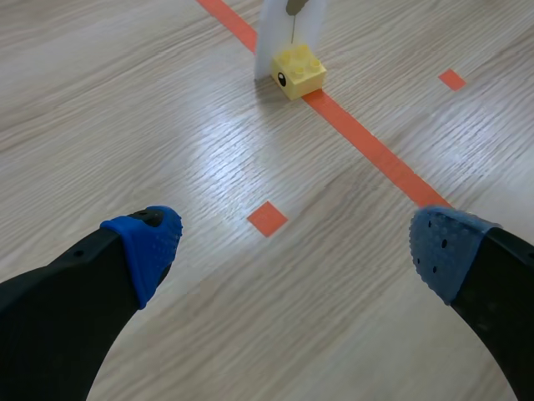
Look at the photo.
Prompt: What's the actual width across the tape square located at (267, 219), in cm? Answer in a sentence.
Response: To grasp the tape square located at (267, 219), the gripper must open about 2.0 centimetres.

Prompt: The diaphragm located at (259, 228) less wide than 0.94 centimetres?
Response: I can't tell, because I don't see any diaphragm.

